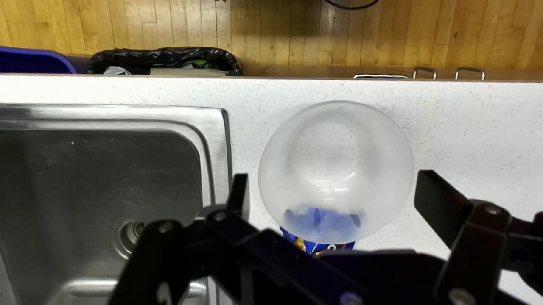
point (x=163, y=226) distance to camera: 106 millimeters
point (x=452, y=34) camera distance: 1246 millimeters
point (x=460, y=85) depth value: 467 millimeters
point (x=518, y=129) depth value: 489 millimeters
